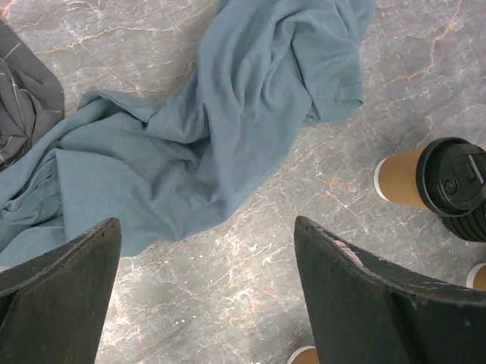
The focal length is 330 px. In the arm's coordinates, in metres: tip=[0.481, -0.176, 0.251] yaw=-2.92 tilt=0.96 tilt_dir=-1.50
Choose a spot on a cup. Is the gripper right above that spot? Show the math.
Cup: pixel (436, 177)
Spot straight below the gripper: (166, 212)
Gap right in the picture ≈ 0.275 m
Gap up in the picture ≈ 0.034 m
Picture right, in the arm's axes = (cos(yaw), sin(yaw)) = (cos(-2.92), sin(-2.92)) = (-0.976, -0.220)
Picture up, in the arm's axes = (-sin(yaw), cos(yaw)) = (0.220, -0.976)
Move = gap right * picture right + gap up * picture up = 0.275 * (-0.976, -0.220) + 0.034 * (0.220, -0.976) = (-0.261, -0.094) m
Target = tip + move = (0.481, -0.176) + (-0.261, -0.094) = (0.220, -0.270) m
Length of the move = sqrt((-0.261)^2 + (-0.094)^2) = 0.277 m
Lined up (within 0.02 m)? 0.277 >= 0.02, so no
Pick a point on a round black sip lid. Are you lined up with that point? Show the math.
Round black sip lid: pixel (456, 167)
Spot straight below the gripper: (166, 212)
Gap right in the picture ≈ 0.300 m
Gap up in the picture ≈ 0.046 m
Picture right, in the arm's axes = (cos(yaw), sin(yaw)) = (cos(-2.92), sin(-2.92)) = (-0.976, -0.220)
Picture up, in the arm's axes = (-sin(yaw), cos(yaw)) = (0.220, -0.976)
Move = gap right * picture right + gap up * picture up = 0.300 * (-0.976, -0.220) + 0.046 * (0.220, -0.976) = (-0.283, -0.111) m
Target = tip + move = (0.481, -0.176) + (-0.283, -0.111) = (0.198, -0.287) m
Length of the move = sqrt((-0.283)^2 + (-0.111)^2) = 0.304 m
Lined up (within 0.02 m)? 0.304 >= 0.02, so no
